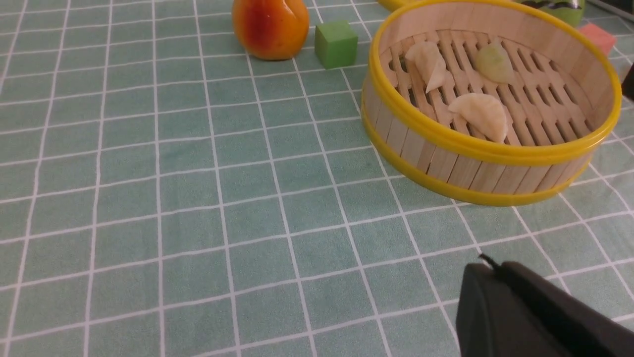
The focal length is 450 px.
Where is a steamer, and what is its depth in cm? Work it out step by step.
Pixel: (490, 163)
Opposite edges: (364, 79), (616, 125)
Span in the image = √((616 − 364)² + (125 − 79)²) = 256 px
Actual span ≈ 20.5 cm
Distance from the camera = focal length × actual span ÷ span in the image = 450 × 20.5 ÷ 256 = 36.0 cm
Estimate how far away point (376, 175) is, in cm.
39.0
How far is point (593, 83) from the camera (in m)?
0.417
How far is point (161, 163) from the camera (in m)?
0.387
